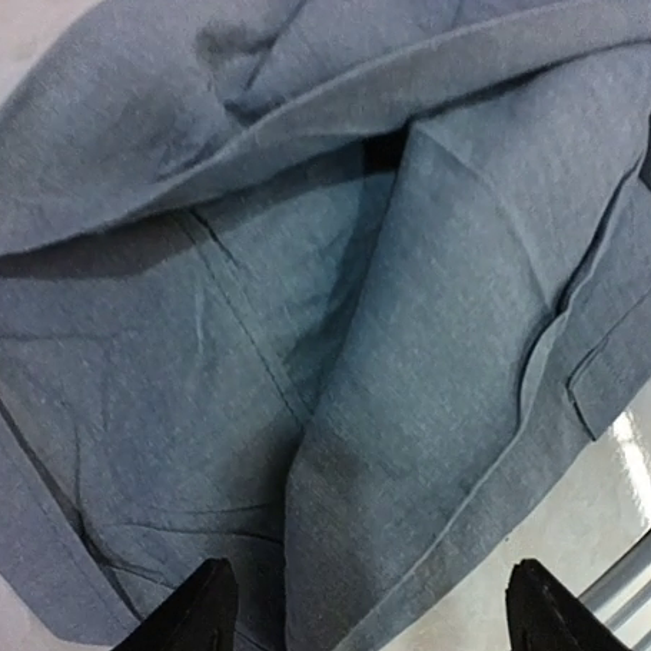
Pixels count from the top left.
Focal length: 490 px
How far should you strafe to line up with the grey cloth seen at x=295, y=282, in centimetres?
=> 2.3 centimetres to the left
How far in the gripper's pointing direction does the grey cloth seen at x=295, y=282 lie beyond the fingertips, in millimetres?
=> 76 millimetres
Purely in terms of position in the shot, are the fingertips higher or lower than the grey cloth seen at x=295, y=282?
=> lower
